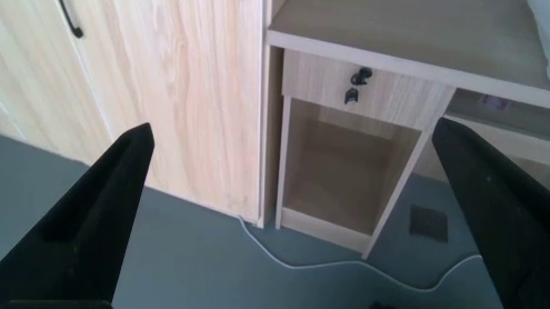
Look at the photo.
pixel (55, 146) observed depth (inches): 40.7
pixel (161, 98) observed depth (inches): 29.0
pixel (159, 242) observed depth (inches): 39.4
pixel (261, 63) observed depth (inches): 23.9
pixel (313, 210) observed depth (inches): 37.9
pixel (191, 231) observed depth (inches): 40.4
